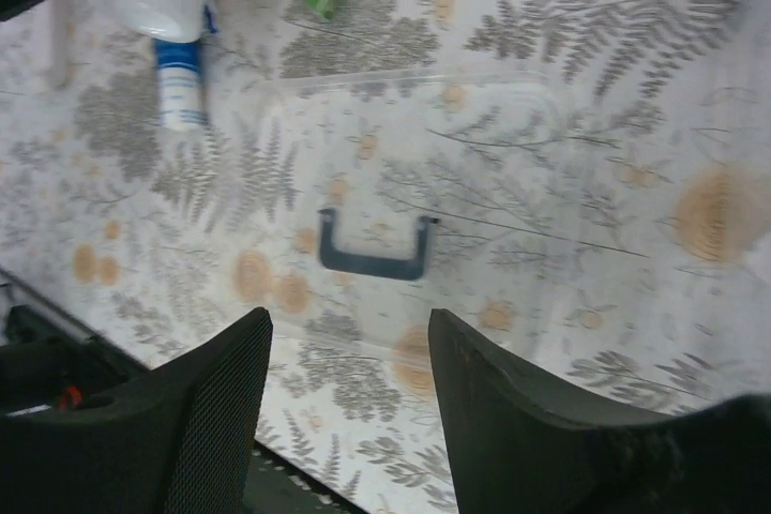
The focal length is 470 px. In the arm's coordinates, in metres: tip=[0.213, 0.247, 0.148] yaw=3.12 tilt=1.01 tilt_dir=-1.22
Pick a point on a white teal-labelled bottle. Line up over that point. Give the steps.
White teal-labelled bottle: pixel (182, 112)
Going straight down, the gripper lands at: (473, 301)
Offset right in the image ~ -0.211 m
Offset up in the image ~ 0.141 m
Image right, in the arm's axes = (cos(yaw), sin(yaw)) = (cos(3.12), sin(3.12)) = (-1.000, 0.022)
Image up, in the arm's axes = (-sin(yaw), cos(yaw)) = (-0.022, -1.000)
Move = offset right * image right + offset up * image up = -0.211 * (-1.000, 0.022) + 0.141 * (-0.022, -1.000) = (0.208, -0.146) m
New position = tip + move = (0.213, 0.247) + (0.208, -0.146) = (0.421, 0.101) m
Length of the move = sqrt(0.208**2 + (-0.146)**2) = 0.254 m
Lined up before the move (within 0.02 m)? 0.254 >= 0.02, so no
